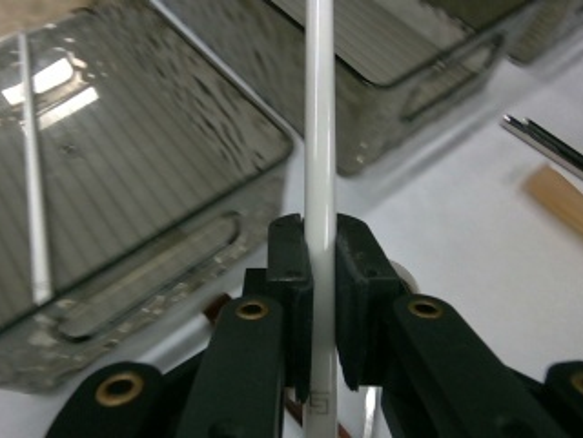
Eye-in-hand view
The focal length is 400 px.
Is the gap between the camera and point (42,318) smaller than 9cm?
No.

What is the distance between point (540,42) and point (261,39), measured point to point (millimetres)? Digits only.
215

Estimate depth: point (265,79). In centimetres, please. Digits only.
26

